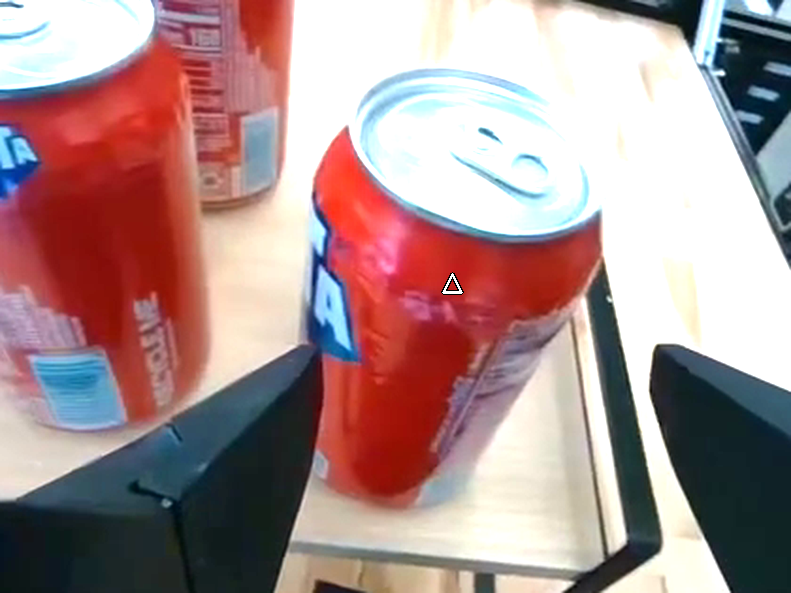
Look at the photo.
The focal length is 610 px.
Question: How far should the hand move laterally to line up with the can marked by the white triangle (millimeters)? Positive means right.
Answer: -7

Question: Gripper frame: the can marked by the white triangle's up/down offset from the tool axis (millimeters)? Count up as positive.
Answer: +14

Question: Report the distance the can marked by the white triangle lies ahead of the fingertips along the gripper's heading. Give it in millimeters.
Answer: 10

